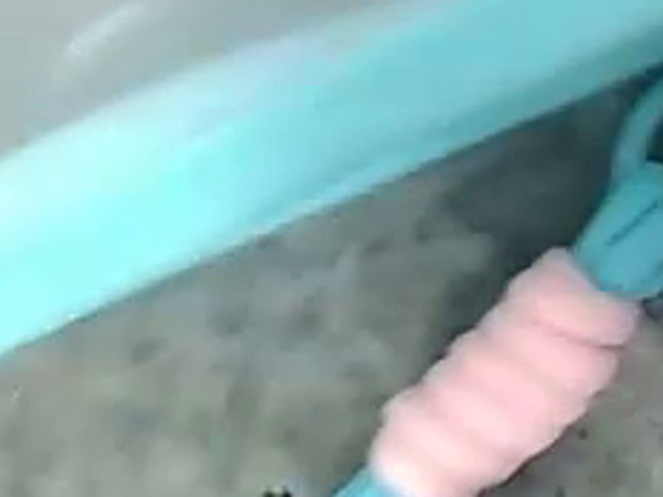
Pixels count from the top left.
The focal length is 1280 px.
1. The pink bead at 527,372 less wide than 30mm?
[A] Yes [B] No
A
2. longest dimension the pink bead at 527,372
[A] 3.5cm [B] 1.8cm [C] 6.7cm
A
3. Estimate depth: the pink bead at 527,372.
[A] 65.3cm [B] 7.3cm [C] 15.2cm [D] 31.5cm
C
